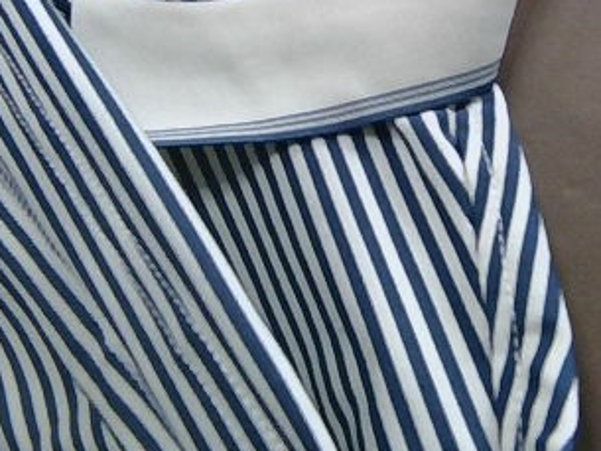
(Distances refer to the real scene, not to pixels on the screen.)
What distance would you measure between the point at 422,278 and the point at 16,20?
0.370ft

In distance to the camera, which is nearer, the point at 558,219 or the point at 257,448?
the point at 257,448

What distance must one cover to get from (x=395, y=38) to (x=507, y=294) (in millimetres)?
64

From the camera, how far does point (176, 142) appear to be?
22.2 cm

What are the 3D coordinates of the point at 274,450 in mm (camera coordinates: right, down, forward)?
(-5, 44, 185)

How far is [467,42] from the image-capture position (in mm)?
207

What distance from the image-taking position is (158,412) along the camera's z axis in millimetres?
197

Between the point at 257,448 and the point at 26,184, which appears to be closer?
the point at 257,448

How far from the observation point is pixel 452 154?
0.20 m

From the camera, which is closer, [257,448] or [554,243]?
[257,448]

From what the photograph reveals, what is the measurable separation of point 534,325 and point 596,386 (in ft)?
0.08

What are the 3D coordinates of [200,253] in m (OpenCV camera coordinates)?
(-0.021, 0.006, 0.194)

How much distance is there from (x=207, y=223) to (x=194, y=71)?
1.49 inches

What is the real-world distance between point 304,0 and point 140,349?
0.295ft

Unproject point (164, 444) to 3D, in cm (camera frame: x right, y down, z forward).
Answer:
(-2.8, 4.5, 19.7)

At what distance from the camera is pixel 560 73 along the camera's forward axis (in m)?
0.21

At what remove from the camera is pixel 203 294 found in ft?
0.63

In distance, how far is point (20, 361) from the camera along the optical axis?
0.22 metres

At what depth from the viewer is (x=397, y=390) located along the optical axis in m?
0.20

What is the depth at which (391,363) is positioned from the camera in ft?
0.66

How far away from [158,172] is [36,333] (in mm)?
52
